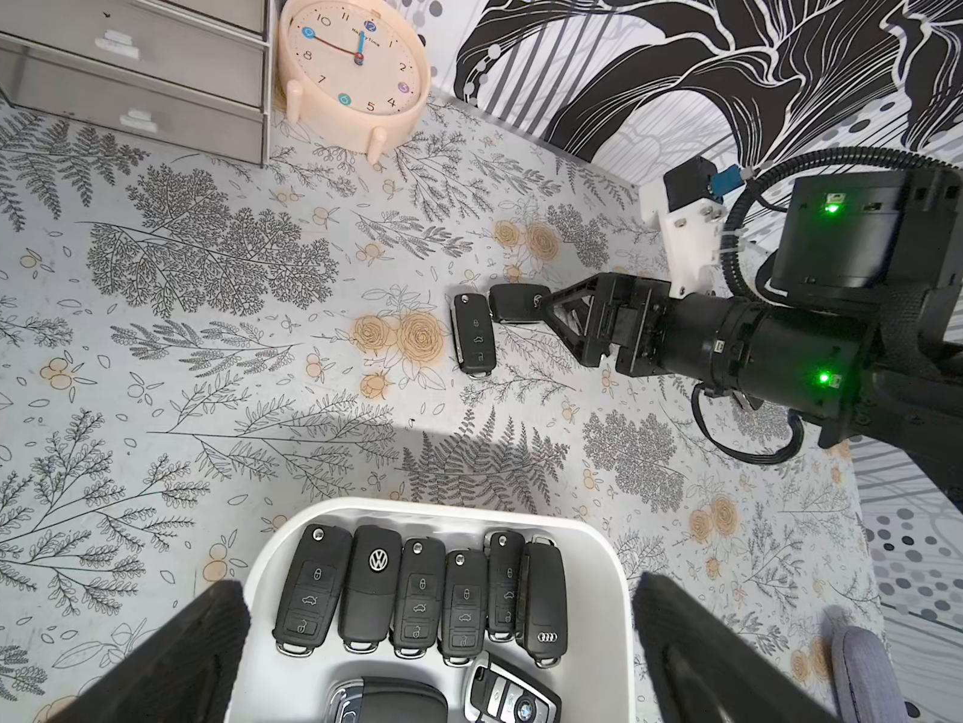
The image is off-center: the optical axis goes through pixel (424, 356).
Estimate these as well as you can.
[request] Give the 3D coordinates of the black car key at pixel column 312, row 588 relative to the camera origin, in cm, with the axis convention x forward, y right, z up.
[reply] [24.8, -7.4, -12.8]
